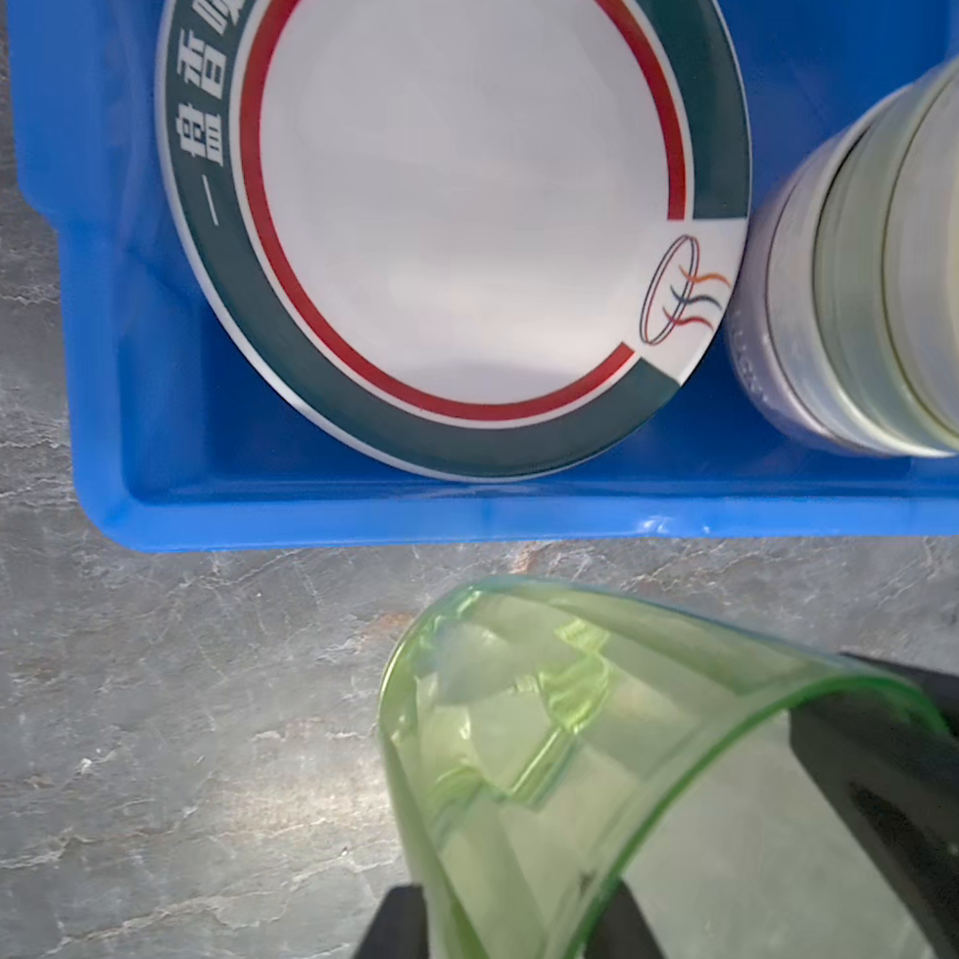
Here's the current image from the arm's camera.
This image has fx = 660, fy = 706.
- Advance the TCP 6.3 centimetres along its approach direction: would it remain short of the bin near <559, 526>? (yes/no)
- Yes.
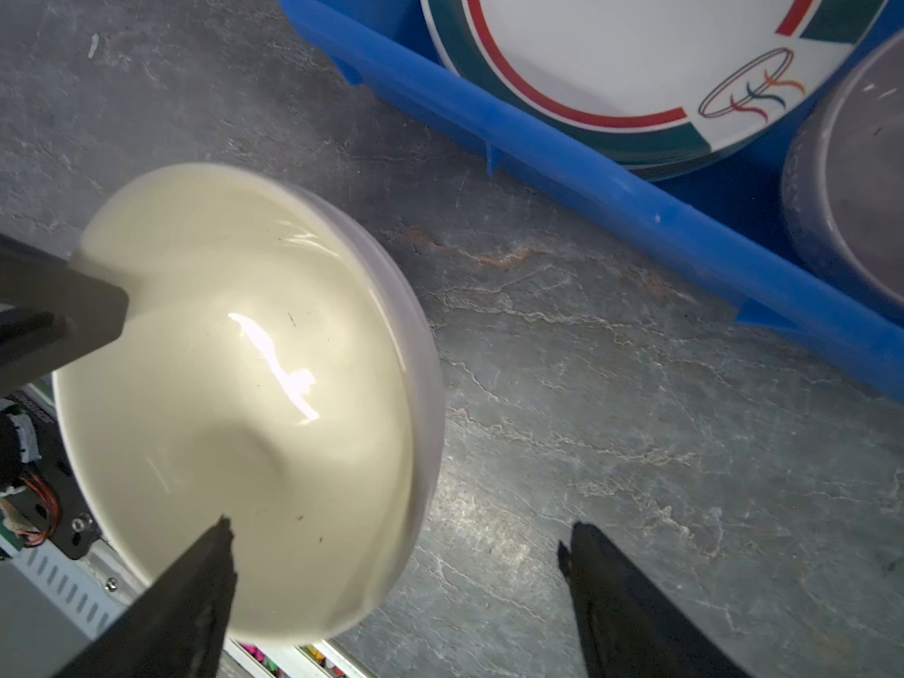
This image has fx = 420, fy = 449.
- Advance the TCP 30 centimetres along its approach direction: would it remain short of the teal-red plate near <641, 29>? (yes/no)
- No.
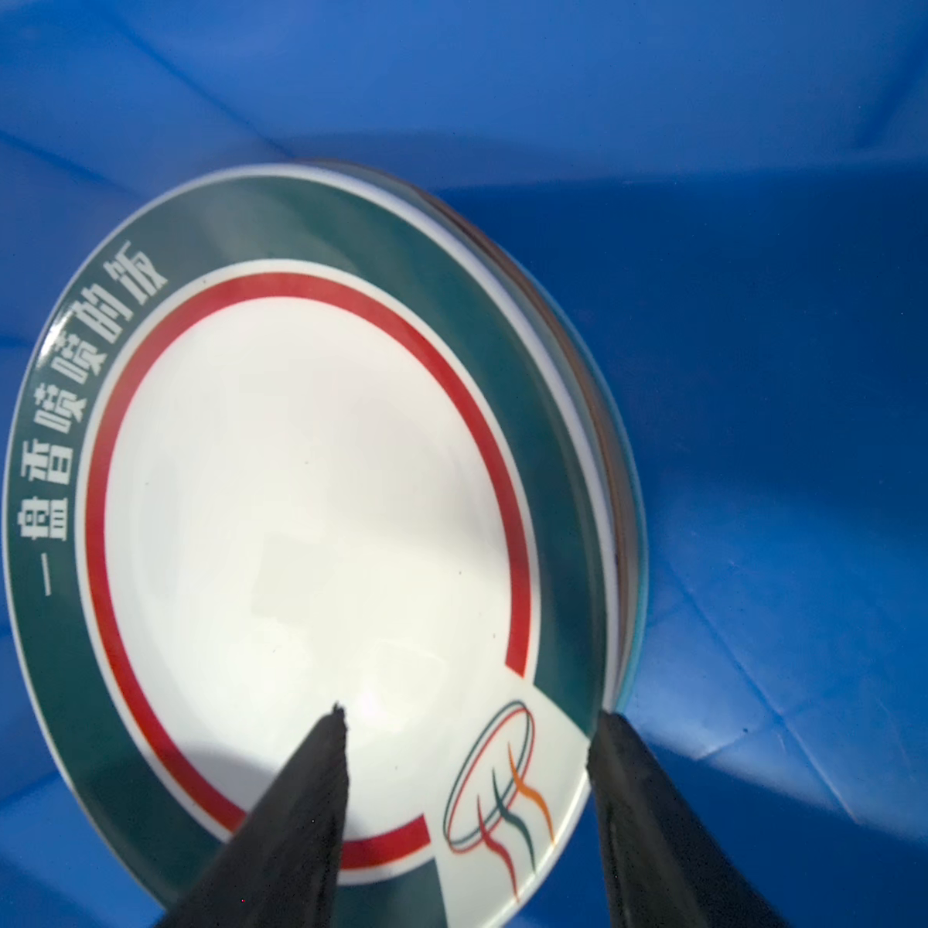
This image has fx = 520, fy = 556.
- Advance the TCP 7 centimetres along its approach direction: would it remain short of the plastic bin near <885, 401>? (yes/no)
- No.
